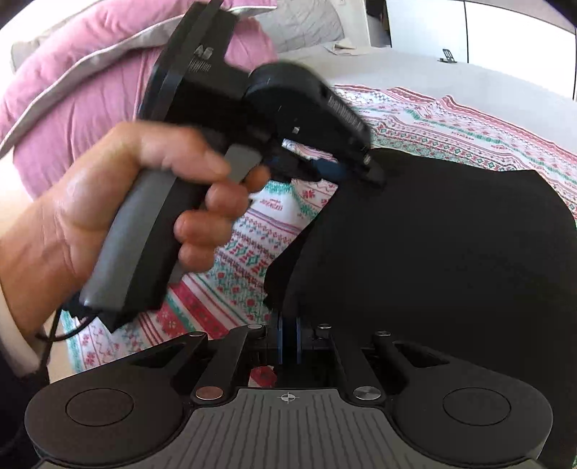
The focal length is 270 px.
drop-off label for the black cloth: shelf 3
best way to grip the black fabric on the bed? Pinch it by a folded edge and lift slowly so it doesn't bunch up.
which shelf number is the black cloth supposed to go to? It goes to shelf 3.
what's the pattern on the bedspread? It has a multicoloured floral print with decorative bands.
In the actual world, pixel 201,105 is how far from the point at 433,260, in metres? 0.178 metres
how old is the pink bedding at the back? Can't tell from the photo.
